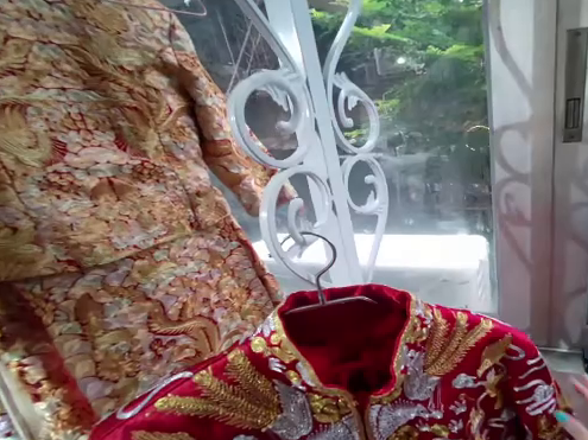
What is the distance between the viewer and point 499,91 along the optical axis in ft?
1.620

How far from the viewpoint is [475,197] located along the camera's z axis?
1.936 ft

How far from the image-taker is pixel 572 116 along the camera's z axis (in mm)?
454

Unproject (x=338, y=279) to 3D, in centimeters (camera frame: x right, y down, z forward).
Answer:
(4.9, 8.6, 41.3)

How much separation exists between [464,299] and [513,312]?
330 mm

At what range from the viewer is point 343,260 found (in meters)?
0.401

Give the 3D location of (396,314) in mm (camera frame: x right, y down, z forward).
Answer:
(104, 129, 372)

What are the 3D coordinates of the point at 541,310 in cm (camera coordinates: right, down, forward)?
(43.9, 21.7, 59.4)

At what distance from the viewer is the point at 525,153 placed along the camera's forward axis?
1.651 ft

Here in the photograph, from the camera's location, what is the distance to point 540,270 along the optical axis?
55.9 cm

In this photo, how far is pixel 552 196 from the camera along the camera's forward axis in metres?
0.506

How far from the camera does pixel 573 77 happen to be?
0.436 meters

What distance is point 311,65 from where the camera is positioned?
338 mm
